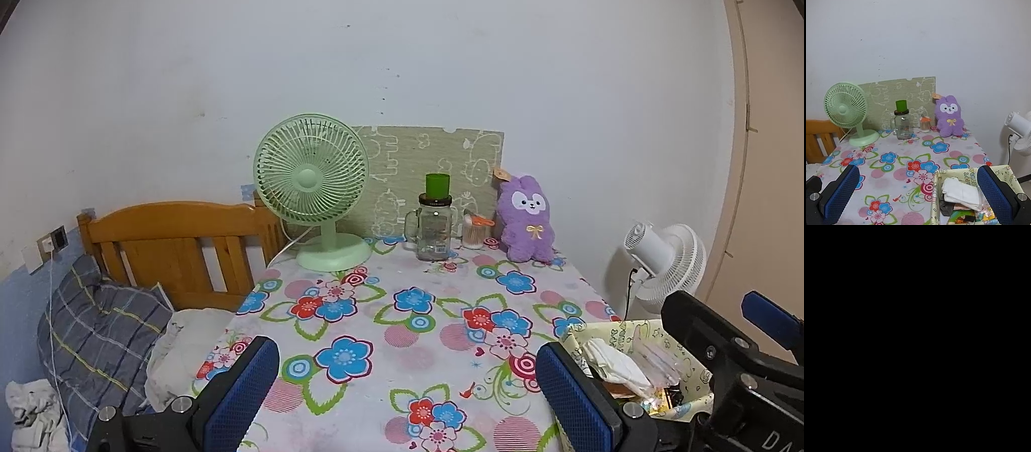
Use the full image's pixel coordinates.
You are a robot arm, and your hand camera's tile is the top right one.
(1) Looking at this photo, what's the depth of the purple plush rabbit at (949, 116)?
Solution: approximately 67.4 cm
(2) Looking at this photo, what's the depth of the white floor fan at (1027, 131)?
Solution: approximately 61.4 cm
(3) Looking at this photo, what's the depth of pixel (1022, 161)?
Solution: approximately 92.3 cm
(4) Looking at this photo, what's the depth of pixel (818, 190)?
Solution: approximately 10.6 cm
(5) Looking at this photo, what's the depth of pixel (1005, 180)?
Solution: approximately 27.7 cm
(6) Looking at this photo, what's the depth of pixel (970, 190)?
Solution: approximately 25.5 cm
